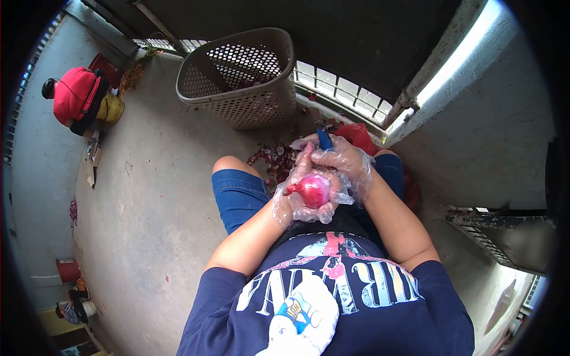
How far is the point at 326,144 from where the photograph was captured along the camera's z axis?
0.280 meters

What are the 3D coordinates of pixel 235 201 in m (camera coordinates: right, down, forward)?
(-0.113, 0.050, 0.426)

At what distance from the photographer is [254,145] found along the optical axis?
877 millimetres

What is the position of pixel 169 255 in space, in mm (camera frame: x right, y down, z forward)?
(-717, 475, 922)

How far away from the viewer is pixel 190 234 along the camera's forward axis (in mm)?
914

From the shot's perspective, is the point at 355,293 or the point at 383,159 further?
the point at 383,159

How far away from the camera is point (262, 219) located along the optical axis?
12.44 inches

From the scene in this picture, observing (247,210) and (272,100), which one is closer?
(247,210)

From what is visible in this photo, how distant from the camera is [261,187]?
1.572ft

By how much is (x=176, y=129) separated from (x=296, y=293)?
117.6cm

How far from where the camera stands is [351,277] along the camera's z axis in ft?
0.648

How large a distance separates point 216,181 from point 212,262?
22.1 cm

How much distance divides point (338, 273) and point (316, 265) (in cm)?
3.3

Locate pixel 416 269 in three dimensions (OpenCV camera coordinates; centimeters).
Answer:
(21.7, 14.3, 20.9)

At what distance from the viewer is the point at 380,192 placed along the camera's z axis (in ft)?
0.894

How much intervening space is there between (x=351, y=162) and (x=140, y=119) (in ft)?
5.074

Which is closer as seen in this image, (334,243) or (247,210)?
(334,243)

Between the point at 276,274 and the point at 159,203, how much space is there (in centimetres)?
107.4

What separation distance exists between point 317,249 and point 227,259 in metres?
0.157

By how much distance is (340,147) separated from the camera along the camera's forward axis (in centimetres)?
27.5

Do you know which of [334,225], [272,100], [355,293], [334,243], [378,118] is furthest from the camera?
[378,118]

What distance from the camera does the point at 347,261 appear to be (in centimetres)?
22.3

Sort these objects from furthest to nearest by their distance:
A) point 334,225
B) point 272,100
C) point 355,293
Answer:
point 272,100 → point 334,225 → point 355,293
